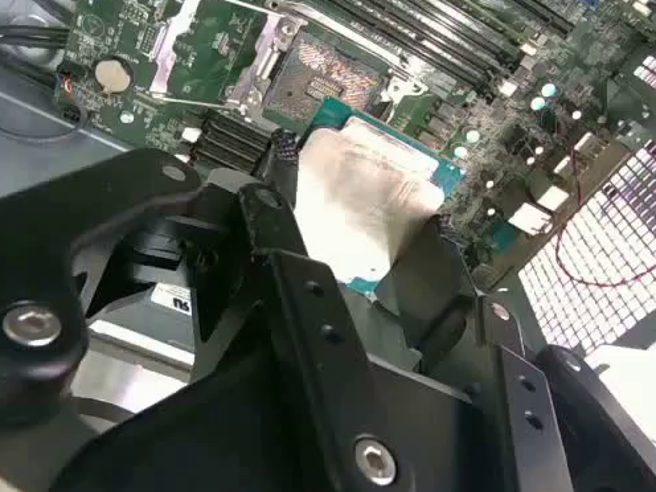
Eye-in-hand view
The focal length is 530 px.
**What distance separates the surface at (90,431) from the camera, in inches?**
Looks like 2.4 inches.

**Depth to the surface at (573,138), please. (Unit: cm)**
Its depth is about 31.4 centimetres.

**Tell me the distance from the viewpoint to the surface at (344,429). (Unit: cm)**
About 6.5 centimetres.

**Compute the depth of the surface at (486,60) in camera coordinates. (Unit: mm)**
Depth: 294 millimetres.

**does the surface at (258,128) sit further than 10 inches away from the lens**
yes

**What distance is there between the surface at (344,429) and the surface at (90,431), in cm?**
I'd say 3.0 centimetres.

